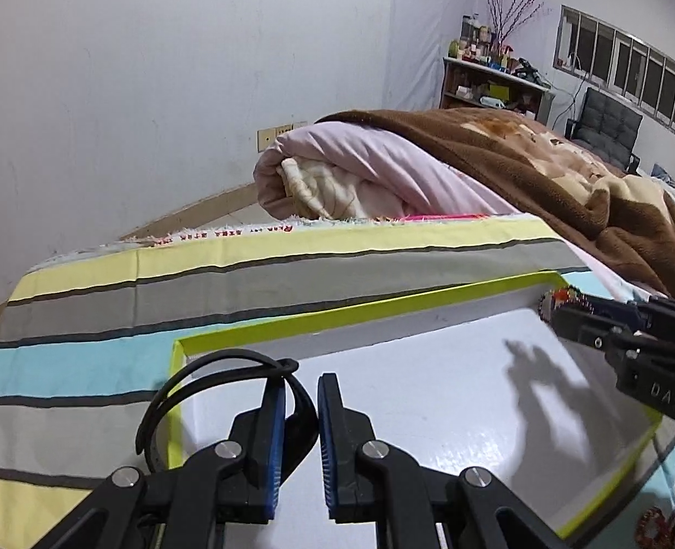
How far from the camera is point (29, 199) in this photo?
0.667m

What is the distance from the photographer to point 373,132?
0.540 meters

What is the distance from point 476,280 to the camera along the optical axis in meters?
0.265

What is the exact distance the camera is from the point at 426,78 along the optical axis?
6.041 ft

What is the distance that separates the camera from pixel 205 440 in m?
0.141

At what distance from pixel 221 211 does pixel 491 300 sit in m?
1.196

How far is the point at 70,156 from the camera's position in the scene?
2.368ft

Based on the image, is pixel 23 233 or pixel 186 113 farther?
pixel 186 113

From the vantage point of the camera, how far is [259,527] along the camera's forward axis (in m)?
0.112

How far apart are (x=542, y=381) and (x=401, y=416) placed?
108 mm

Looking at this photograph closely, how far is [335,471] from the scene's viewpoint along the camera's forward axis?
68 millimetres

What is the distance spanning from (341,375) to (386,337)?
3.8cm

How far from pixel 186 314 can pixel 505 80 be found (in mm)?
2492

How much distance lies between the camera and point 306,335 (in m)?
0.180

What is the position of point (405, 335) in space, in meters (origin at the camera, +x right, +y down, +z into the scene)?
(0.043, 0.038, 0.207)

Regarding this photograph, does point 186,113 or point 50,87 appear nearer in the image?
point 50,87

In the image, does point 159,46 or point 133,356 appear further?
point 159,46

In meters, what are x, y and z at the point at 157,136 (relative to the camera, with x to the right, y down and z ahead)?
(-0.572, -0.464, 0.918)

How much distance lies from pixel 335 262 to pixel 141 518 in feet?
0.740

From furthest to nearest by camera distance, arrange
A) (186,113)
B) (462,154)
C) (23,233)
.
(186,113), (23,233), (462,154)

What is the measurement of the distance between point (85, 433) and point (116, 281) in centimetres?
13.0

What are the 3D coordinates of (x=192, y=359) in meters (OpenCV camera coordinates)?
(-0.075, 0.044, 0.159)

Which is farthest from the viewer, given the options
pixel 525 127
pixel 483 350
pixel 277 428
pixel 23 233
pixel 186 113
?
pixel 525 127
